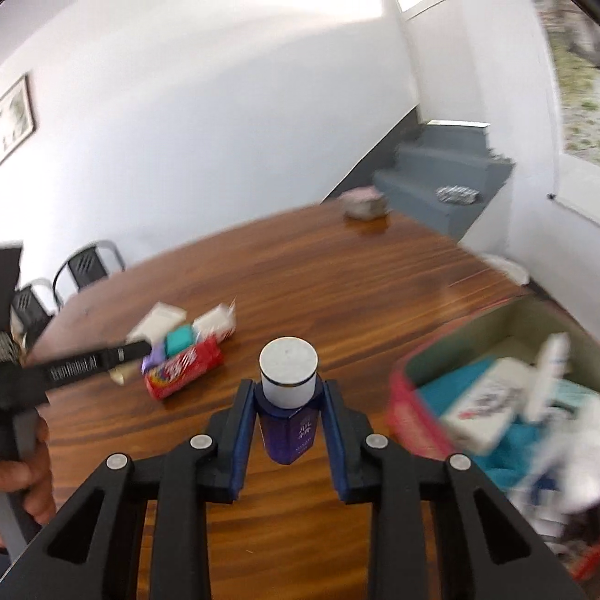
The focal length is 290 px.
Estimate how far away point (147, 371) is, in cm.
29.9
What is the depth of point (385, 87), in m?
1.381
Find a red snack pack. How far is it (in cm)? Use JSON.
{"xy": [168, 378], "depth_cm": 28.3}
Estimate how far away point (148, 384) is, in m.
0.277
